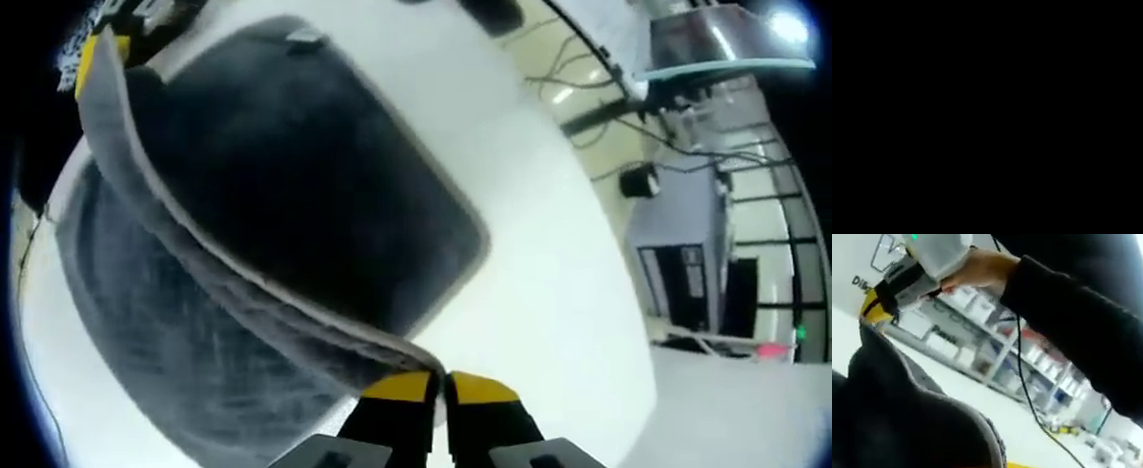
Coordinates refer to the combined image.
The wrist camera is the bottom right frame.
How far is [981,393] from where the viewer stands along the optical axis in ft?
3.484

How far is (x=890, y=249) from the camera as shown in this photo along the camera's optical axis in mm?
2289

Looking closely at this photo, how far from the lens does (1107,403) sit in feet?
6.475

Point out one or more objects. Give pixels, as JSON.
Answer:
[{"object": "black cable", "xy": [1056, 440]}]

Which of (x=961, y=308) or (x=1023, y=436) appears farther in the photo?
(x=961, y=308)

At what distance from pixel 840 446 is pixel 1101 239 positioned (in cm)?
294.2

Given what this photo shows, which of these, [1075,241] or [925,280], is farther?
[1075,241]

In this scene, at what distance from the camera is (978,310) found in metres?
2.507

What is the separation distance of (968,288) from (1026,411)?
1486 mm

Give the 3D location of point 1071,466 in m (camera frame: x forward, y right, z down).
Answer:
(0.587, 0.270, 0.369)

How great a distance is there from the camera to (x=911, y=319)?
2.357m

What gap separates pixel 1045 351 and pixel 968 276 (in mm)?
4166

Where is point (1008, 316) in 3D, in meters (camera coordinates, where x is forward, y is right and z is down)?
(3.535, 0.351, -0.577)

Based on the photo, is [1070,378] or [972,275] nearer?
[972,275]

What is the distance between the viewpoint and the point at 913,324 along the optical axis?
7.852 ft

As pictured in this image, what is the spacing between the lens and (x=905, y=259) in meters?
0.274

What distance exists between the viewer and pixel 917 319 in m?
2.395

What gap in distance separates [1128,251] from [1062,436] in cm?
237.2
